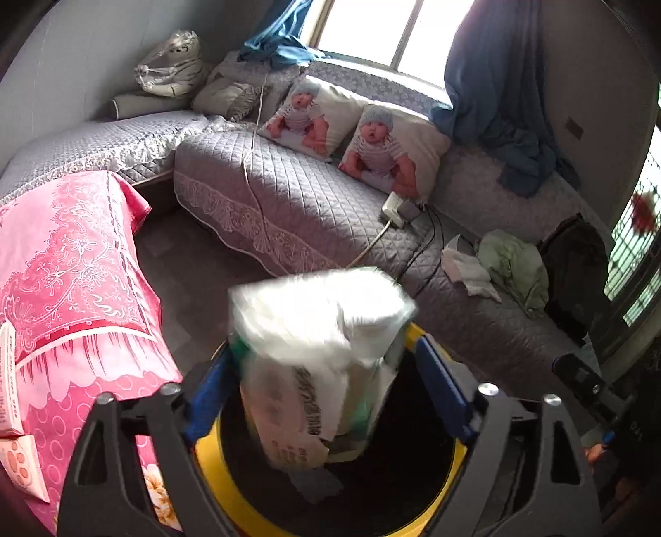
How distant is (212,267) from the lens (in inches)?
36.89

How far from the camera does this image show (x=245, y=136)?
0.958m

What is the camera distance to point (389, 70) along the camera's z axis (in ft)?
4.099

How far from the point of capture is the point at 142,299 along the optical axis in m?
0.245

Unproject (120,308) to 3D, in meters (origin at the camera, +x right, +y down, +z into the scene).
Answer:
(-0.201, 0.039, 0.179)

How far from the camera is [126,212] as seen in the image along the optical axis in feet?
1.263

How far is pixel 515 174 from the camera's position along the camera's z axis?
79.6 cm

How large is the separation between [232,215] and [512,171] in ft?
3.611

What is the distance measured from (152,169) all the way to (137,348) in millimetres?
948

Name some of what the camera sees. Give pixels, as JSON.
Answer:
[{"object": "yellow-rimmed black bin", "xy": [215, 467]}, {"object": "pink patterned tabletop cloth", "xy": [74, 264]}, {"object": "blurred white-and-green plastic packet", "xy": [318, 355]}]

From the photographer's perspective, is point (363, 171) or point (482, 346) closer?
point (482, 346)

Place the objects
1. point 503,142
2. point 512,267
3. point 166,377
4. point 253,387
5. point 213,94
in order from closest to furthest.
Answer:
point 253,387 < point 166,377 < point 512,267 < point 503,142 < point 213,94

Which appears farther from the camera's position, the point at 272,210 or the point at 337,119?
the point at 337,119

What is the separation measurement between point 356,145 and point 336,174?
16.4cm

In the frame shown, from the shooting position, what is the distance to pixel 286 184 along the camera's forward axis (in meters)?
0.678

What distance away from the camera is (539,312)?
60.9cm

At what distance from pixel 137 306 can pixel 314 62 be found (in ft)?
4.946

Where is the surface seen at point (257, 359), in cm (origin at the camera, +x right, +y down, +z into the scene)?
(-2.7, 3.3, 8.6)
